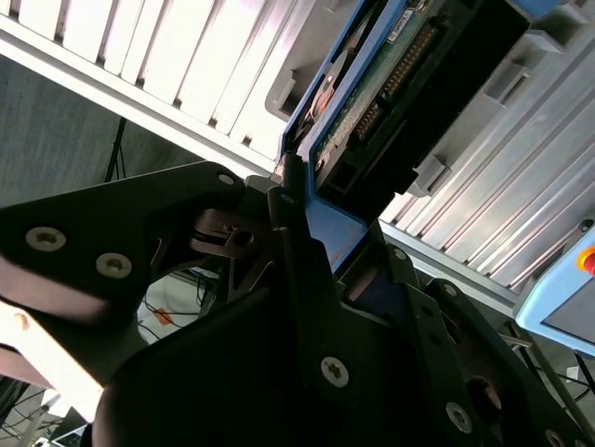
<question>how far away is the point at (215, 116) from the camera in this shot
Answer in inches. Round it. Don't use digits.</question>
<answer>fifteen inches</answer>
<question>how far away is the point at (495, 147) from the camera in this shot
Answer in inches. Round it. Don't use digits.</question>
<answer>sixteen inches</answer>
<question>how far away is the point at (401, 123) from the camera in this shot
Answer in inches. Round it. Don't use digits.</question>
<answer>five inches</answer>
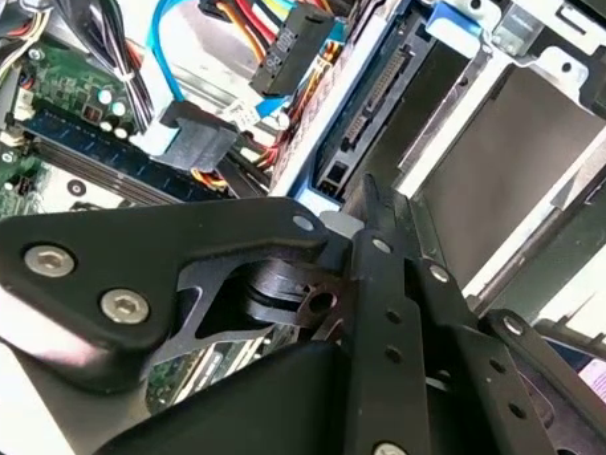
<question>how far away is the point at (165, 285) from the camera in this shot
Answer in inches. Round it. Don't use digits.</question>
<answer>three inches</answer>
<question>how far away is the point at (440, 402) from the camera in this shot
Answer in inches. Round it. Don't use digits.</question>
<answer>three inches</answer>
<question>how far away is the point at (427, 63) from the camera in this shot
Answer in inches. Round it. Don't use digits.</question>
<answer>seven inches</answer>
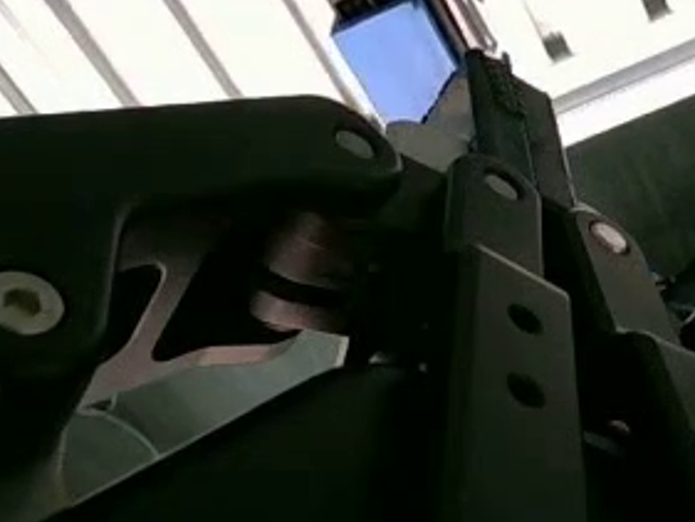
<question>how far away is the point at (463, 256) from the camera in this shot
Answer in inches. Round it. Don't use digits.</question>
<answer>four inches</answer>
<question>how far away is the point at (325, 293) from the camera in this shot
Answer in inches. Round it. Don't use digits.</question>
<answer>four inches</answer>
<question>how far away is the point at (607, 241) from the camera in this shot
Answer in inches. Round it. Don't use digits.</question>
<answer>five inches</answer>
